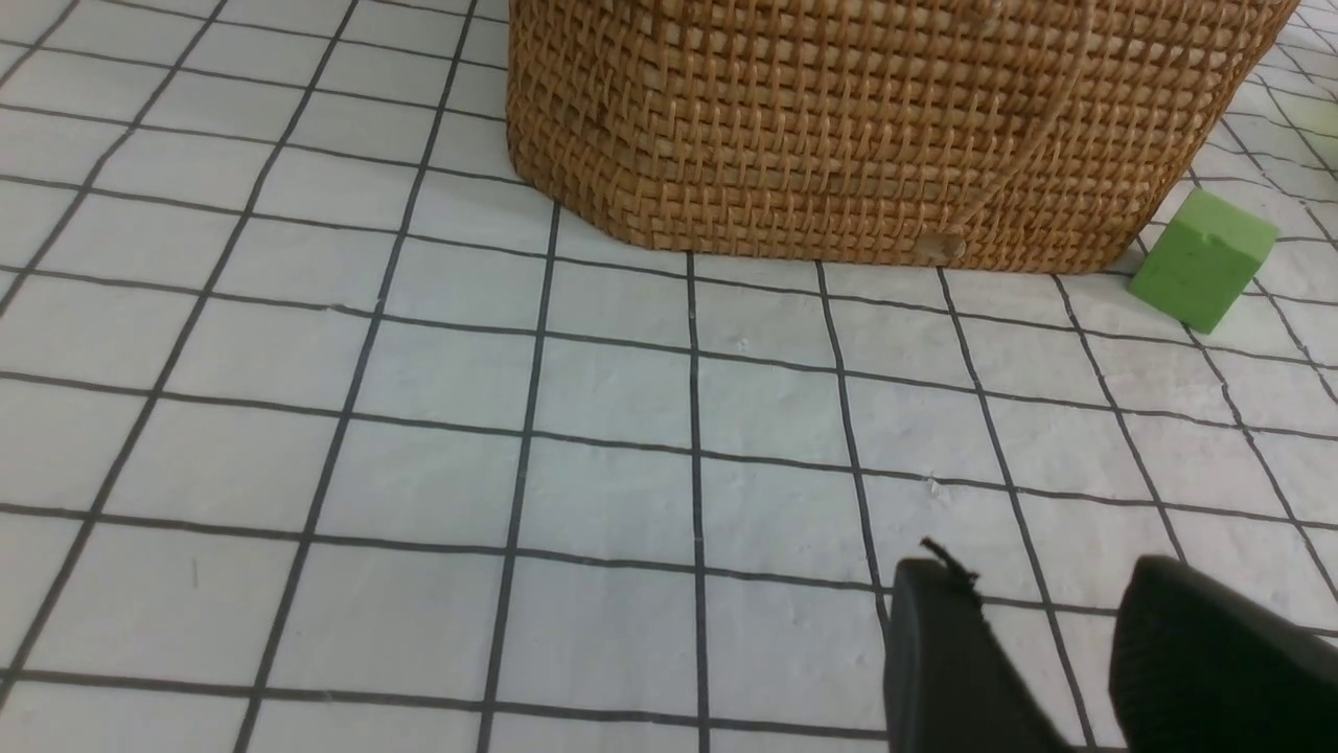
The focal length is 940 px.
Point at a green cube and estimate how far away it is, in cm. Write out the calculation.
Position in the image: (1202, 259)
Edge pixels: (1167, 314), (1238, 208)
Size in the image = sqrt((1238 - 1167)^2 + (314 - 208)^2) = 128 px
Actual size: about 4.5 cm
Distance = focal length * actual size / size in the image = 940 * 4.5 / 128 = 33.0 cm
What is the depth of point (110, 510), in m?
0.214
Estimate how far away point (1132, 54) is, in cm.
29.3
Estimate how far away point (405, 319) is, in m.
0.273
